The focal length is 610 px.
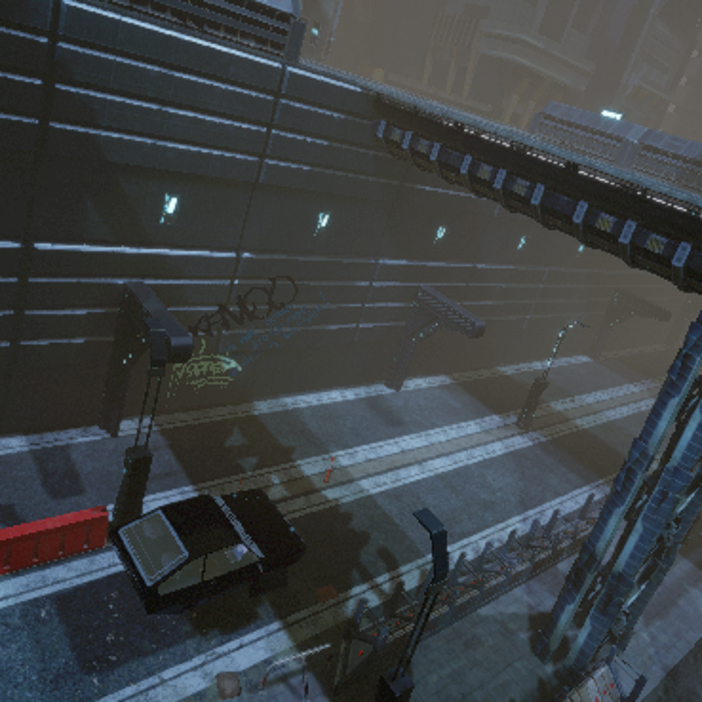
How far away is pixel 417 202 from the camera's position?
23.1 m

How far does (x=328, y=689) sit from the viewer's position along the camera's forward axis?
1434 centimetres

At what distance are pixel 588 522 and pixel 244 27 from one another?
19.5 meters

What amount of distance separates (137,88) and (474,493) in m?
16.8

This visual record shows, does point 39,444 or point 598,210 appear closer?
point 598,210

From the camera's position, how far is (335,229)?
71.2ft

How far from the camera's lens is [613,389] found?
3499 centimetres

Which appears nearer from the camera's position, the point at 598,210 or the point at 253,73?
the point at 598,210

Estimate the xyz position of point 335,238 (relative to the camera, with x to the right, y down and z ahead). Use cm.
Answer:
(-50, -418, 2194)

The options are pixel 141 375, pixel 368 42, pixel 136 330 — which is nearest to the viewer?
pixel 136 330

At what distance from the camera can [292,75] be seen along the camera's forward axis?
686 inches

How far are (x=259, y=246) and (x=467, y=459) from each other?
11.4 metres

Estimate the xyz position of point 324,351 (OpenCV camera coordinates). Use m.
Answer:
(-0.97, -0.14, 24.61)

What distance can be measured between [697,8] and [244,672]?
56931 mm

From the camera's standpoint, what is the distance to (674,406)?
42.7 ft

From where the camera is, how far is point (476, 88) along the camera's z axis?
43973 mm

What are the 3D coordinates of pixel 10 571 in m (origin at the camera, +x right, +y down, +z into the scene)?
(-7.45, 4.74, 14.85)

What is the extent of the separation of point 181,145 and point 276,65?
360 centimetres

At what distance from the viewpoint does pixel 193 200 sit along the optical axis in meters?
18.0

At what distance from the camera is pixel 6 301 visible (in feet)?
53.9

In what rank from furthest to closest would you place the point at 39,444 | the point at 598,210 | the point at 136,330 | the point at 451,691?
the point at 39,444
the point at 136,330
the point at 451,691
the point at 598,210

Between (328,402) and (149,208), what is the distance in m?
10.8

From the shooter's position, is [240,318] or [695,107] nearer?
[240,318]
